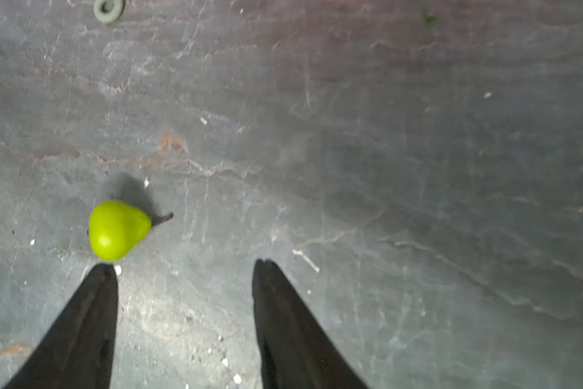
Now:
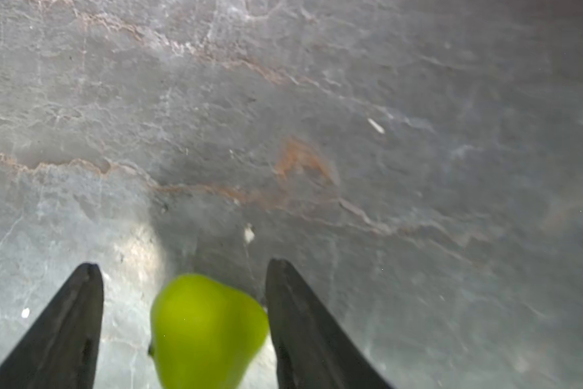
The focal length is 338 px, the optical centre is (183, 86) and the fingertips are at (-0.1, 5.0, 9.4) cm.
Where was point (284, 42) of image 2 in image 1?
[162, 83]
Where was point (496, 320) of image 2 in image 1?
[261, 214]
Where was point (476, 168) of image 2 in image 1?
[247, 137]
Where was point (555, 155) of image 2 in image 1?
[280, 127]
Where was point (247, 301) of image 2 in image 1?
[140, 212]
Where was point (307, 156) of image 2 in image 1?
[172, 139]
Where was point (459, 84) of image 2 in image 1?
[238, 98]
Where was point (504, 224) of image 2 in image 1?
[261, 164]
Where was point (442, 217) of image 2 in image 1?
[234, 164]
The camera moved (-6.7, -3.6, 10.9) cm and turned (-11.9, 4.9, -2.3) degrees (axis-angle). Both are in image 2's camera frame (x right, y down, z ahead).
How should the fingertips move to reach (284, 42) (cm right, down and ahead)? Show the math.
In image 1: (162, 83)
Lens distortion: small
Without the rotation = (162, 83) rotated by (11.9, -4.9, 2.3) degrees = (133, 10)
Shift in x = 133 - 284 = -151 px
Pixels from centre = 133 - 183 = -50 px
Depth = (focal length * move right - pixels from centre * move ahead) / shift = (338 * (-6.7) - (-50) * 10.9) / (-151) = (-2264.6 - (-545)) / (-151) = -1719.6 / (-151) = 11.4 cm
Right of the camera = (x - centre x) * depth / focal length = (284 - 183) * 11.4 / 338 = 3.4 cm
Down from the camera = (y - centre y) * depth / focal length = (42 - 86) * 11.4 / 338 = -1.5 cm
From the fingertips = (right, down, depth) - fingertips = (3.4, -1.5, 11.4) - (-0.1, 5.0, 9.4) = (3.5, -6.5, 2.0) cm
Between the fingers? no
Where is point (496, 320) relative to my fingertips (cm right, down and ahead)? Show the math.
In image 1: (261, 214)
Lens distortion: small
Without the rotation = (261, 214) rotated by (11.9, -4.9, 2.3) degrees = (224, 140)
Shift in x = 224 - 496 = -272 px
Pixels from centre = 224 - 183 = 41 px
Depth = (focal length * move right - pixels from centre * move ahead) / shift = (338 * (-6.7) - 41 * 10.9) / (-272) = (-2264.6 - 446.9) / (-272) = -2711.5 / (-272) = 10.0 cm
Right of the camera ≈ 9.3 cm
Down from the camera ≈ 6.5 cm
From the fingertips = (right, down, depth) - fingertips = (9.3, 6.5, 10.0) - (-0.1, 5.0, 9.4) = (9.4, 1.5, 0.6) cm
Between the fingers? no
